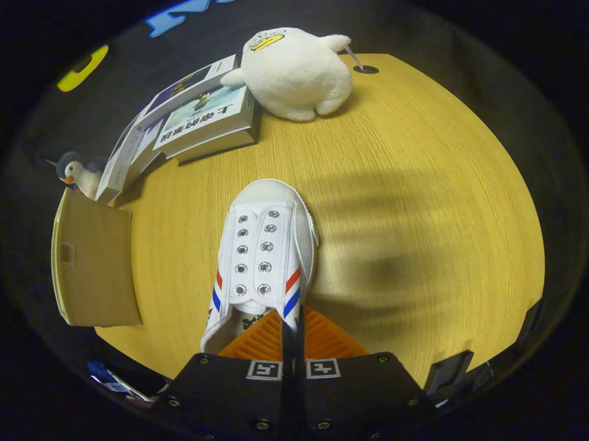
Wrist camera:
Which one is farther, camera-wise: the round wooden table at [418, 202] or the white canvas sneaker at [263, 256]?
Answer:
the round wooden table
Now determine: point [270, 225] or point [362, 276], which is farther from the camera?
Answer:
point [362, 276]
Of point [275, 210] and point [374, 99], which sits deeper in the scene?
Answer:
point [374, 99]
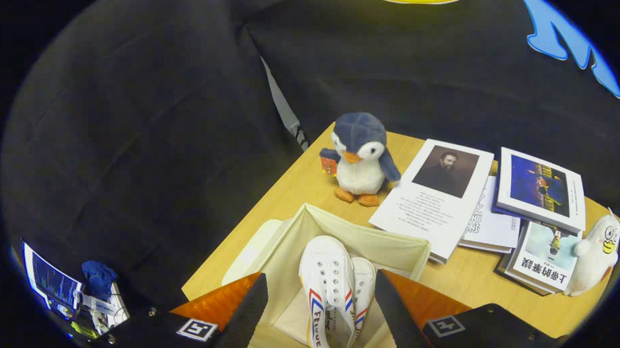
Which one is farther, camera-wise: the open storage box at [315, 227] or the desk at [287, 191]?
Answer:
the desk
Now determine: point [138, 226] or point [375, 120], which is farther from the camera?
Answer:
point [138, 226]
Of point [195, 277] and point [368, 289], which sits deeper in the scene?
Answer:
point [195, 277]
